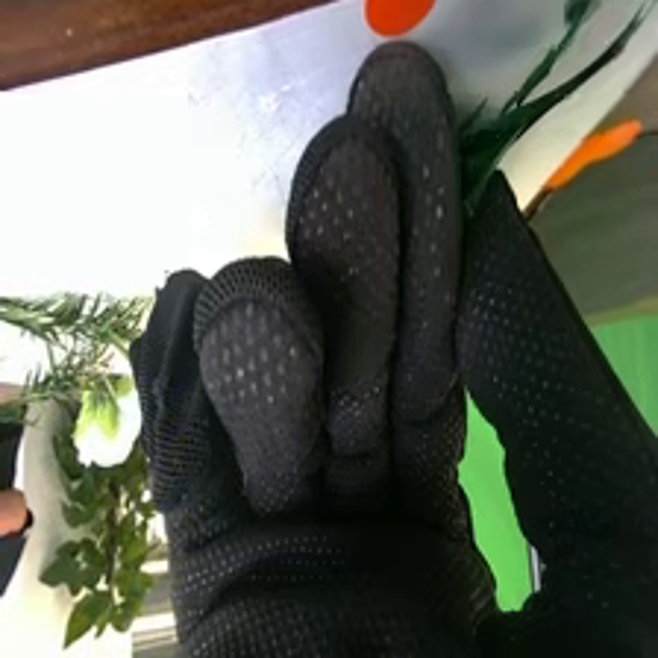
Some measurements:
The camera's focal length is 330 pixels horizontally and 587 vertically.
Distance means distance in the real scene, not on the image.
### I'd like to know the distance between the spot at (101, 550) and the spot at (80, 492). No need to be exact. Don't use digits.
thirty-one centimetres

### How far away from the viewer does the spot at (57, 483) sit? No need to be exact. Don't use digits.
two hundred fifty-three centimetres

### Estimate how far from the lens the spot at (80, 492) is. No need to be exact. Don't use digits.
two hundred fifty-six centimetres

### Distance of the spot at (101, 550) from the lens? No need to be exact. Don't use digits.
two hundred sixty-two centimetres

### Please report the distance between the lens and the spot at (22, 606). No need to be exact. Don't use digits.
two hundred twenty-six centimetres

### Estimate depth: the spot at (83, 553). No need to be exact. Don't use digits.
two hundred fifty-five centimetres

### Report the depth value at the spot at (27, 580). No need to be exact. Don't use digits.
two hundred thirty centimetres

